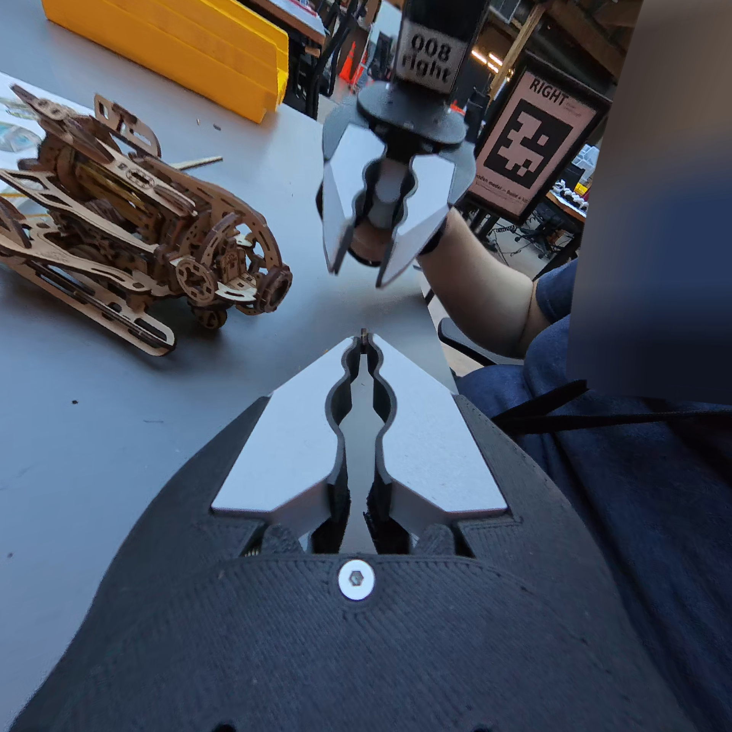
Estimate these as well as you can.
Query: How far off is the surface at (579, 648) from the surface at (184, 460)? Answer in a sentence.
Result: Between the surface at (184, 460) and the surface at (579, 648), the distance is 6.1 in.
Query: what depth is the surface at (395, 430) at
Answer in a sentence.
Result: The surface at (395, 430) has a depth from the camera of 3.3 in.
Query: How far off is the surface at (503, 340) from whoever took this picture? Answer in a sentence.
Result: The surface at (503, 340) appears at a camera distance of 15.3 in.
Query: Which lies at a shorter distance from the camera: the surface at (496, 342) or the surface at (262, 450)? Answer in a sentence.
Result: Depth-wise, of the surface at (496, 342) and the surface at (262, 450), the nearer is the surface at (262, 450).
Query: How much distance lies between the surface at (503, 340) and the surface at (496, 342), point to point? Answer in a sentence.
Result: Measured in 3D, the distance from the surface at (503, 340) to the surface at (496, 342) is 0.4 in.
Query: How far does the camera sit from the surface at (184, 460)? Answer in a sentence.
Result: Relative to the camera, the surface at (184, 460) sits at a depth of 5.8 in.
